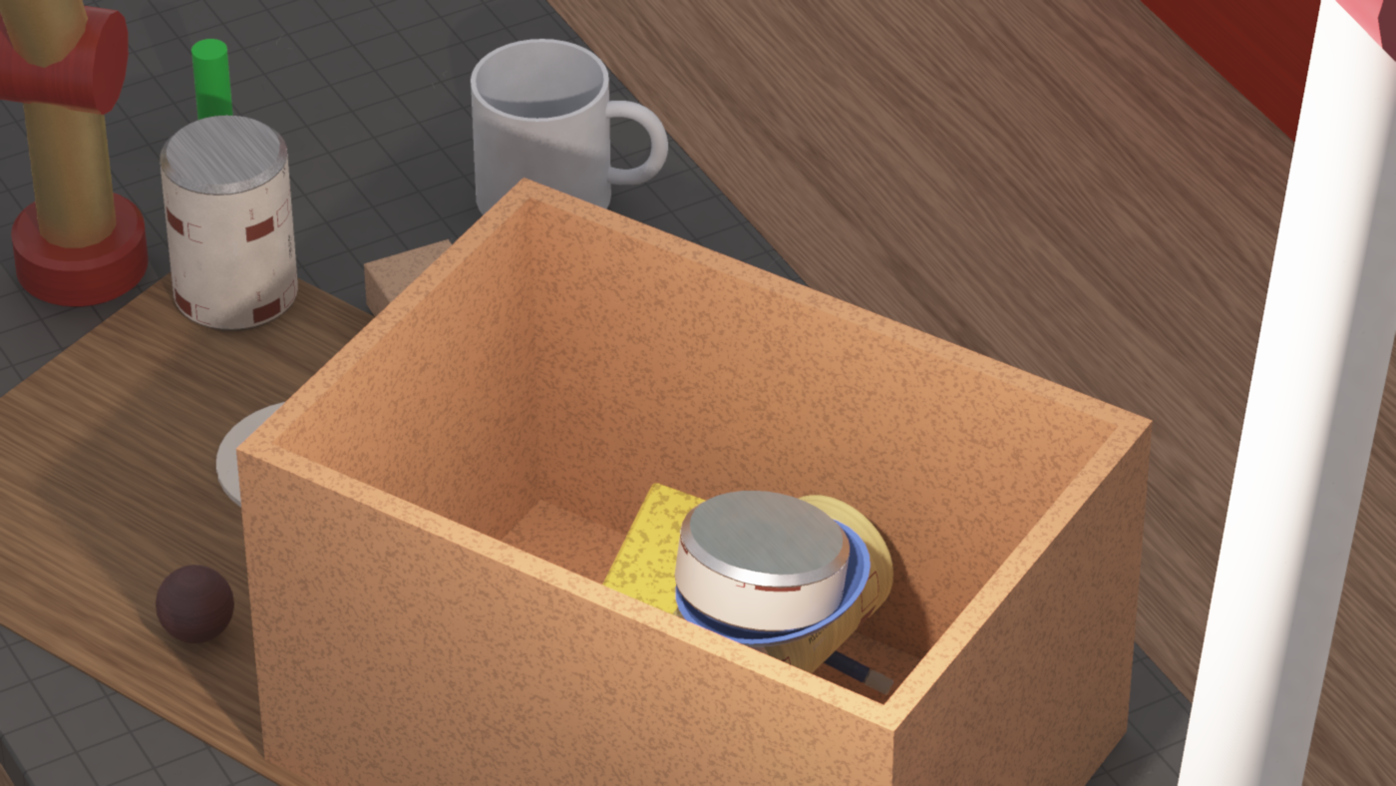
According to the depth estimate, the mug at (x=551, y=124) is 2.7 m from the camera.
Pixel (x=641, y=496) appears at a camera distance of 2.5 m.
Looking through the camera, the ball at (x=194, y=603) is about 2.4 m away.
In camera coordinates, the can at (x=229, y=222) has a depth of 2.6 m.
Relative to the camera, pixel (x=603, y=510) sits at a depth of 2.5 m.
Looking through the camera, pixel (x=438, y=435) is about 2.4 m away.
